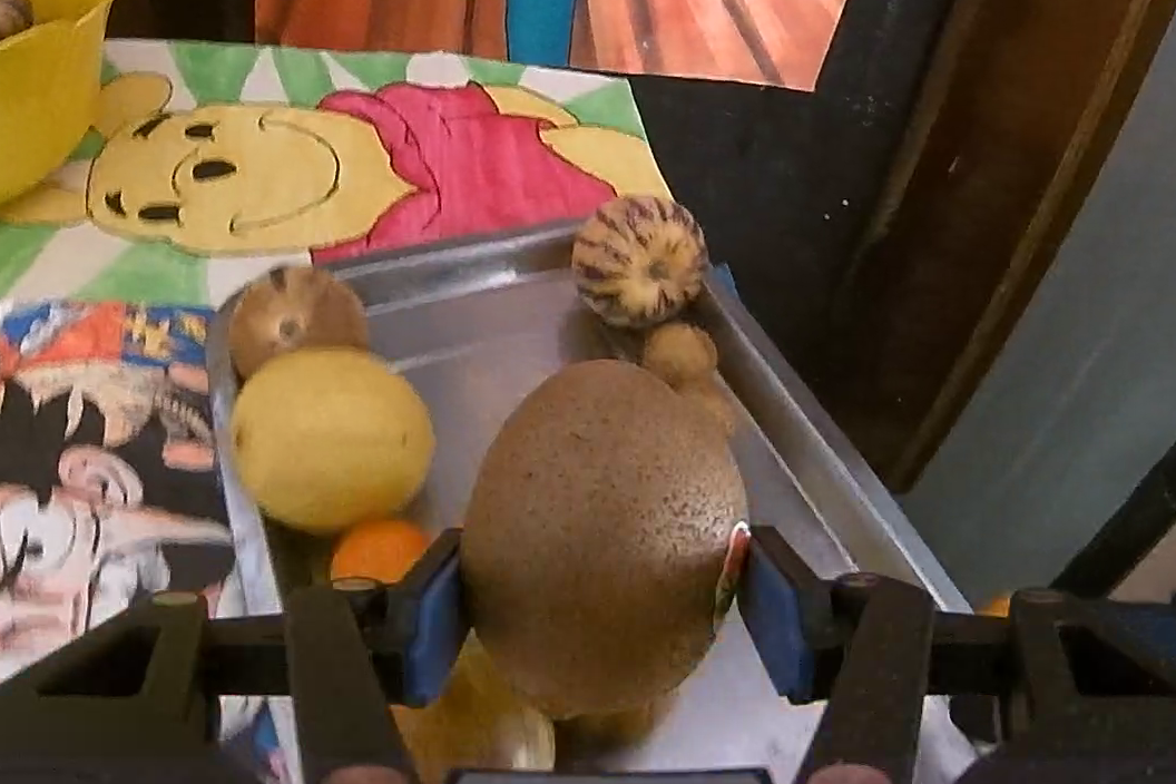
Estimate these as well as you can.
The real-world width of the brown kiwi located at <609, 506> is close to 5 cm.
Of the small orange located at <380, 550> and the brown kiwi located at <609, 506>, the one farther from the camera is the small orange.
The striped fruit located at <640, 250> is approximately 5 cm in width.
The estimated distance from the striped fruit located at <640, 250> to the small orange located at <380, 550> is 15 cm.
